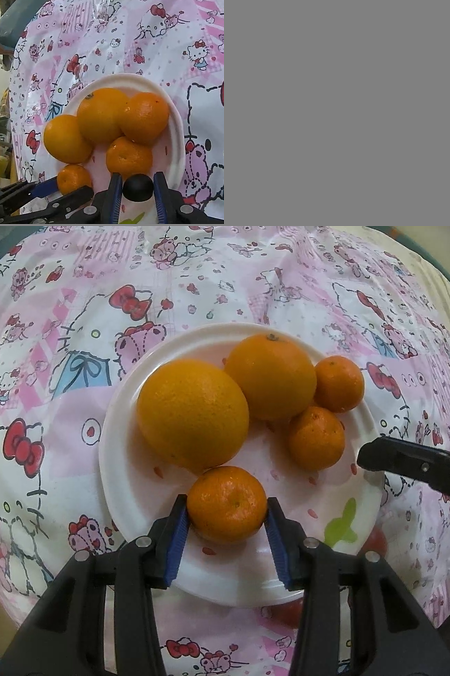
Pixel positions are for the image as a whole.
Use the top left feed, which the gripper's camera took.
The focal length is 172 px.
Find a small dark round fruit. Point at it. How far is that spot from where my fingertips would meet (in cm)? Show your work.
Where the fingertips would meet: pixel (138, 181), depth ≈ 12.9 cm
Small dark round fruit: pixel (138, 187), depth ≈ 11.3 cm
Ahead = object depth - fingertip depth = 11.3 - 12.9 = -1.6 cm
Right of the fingertips ≈ 0.0 cm
Down from the fingertips ≈ -0.1 cm
Straight-line distance = sqrt(ahead^2 + right^2 + down^2) = sqrt((-1.6)^2 + 0.0^2 + (-0.1)^2) = 1.6 cm
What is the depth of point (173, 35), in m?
0.18
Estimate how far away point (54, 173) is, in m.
0.22
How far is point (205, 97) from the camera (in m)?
0.14
